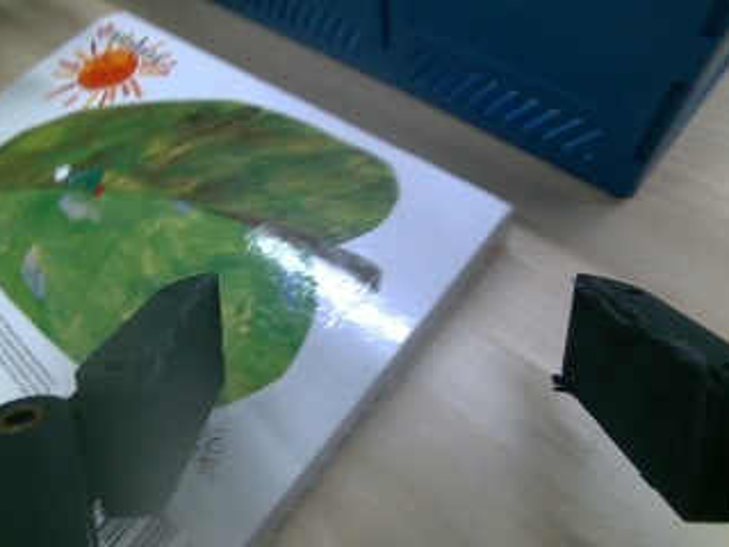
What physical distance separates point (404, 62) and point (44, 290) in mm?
129

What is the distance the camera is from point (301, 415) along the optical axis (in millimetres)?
111

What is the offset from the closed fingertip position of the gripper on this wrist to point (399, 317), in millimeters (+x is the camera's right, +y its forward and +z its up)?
(3, 8, -2)

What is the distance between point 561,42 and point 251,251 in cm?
9.4

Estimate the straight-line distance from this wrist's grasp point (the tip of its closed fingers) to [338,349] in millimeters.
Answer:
16

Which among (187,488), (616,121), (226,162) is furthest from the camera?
(226,162)

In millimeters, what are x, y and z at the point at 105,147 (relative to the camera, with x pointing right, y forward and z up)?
(-84, 158, 41)

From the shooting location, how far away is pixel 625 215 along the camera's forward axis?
5.67 inches

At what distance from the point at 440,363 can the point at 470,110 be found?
8.3 cm

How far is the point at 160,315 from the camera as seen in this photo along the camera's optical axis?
0.076 m

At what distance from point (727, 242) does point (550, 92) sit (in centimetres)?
6.4

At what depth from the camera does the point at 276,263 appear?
0.130 metres

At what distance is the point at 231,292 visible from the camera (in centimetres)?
12.5

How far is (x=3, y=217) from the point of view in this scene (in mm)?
147

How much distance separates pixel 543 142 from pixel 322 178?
0.067m

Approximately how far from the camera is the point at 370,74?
0.586 feet

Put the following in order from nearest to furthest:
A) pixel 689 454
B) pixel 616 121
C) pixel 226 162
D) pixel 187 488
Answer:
1. pixel 689 454
2. pixel 187 488
3. pixel 616 121
4. pixel 226 162

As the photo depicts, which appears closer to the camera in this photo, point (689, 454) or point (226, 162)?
point (689, 454)

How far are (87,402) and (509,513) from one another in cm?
9.2

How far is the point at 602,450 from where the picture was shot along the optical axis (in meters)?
0.116

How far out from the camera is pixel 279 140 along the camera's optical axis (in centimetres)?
15.2

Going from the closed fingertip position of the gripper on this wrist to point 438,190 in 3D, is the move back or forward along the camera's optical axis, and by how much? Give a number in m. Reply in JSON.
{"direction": "forward", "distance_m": 0.026}

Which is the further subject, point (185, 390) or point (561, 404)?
point (561, 404)

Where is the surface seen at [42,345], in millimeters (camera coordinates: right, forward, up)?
(-81, 121, -18)

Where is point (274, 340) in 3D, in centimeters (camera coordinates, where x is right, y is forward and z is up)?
(-2.2, 12.0, -1.6)

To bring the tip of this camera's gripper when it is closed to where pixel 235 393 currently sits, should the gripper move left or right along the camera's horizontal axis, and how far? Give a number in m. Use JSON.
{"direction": "left", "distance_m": 0.034}
